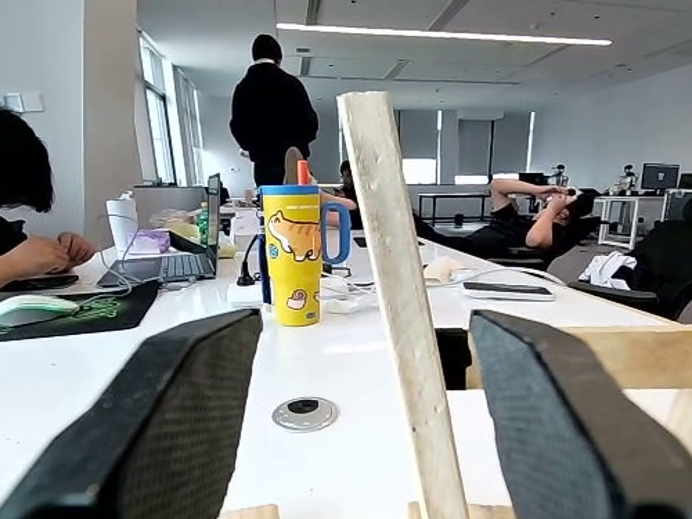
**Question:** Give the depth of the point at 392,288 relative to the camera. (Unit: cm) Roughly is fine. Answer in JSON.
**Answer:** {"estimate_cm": 16}

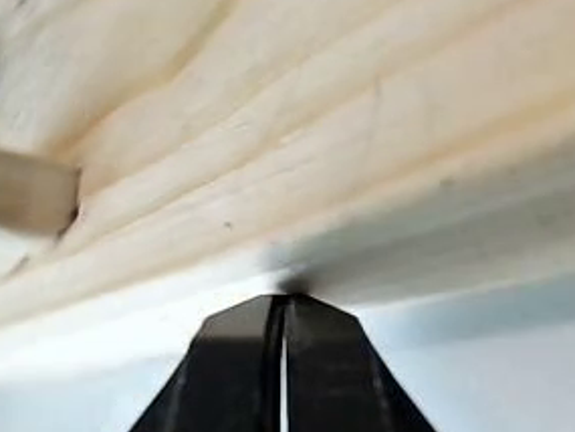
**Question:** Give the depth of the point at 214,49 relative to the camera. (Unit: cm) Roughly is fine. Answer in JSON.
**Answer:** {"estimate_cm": 11}

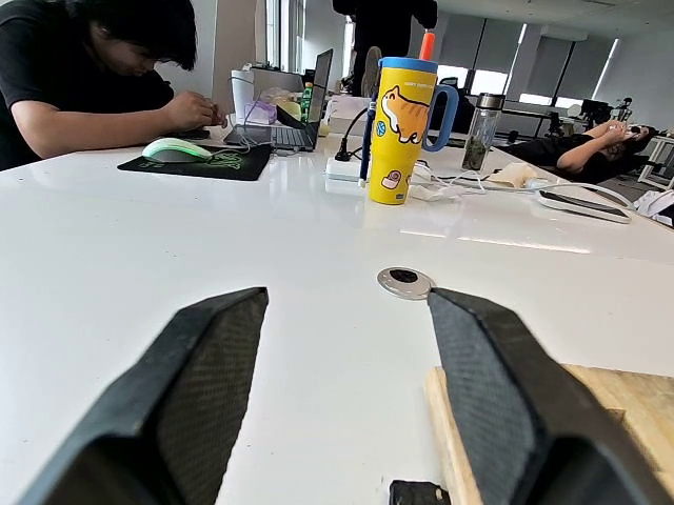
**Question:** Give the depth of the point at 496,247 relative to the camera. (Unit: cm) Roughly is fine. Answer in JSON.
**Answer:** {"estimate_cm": 42}

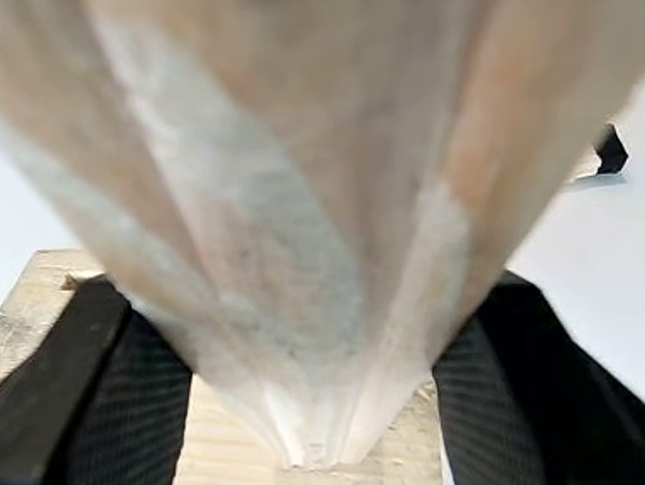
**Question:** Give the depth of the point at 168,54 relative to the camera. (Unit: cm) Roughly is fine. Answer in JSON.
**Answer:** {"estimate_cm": 4}

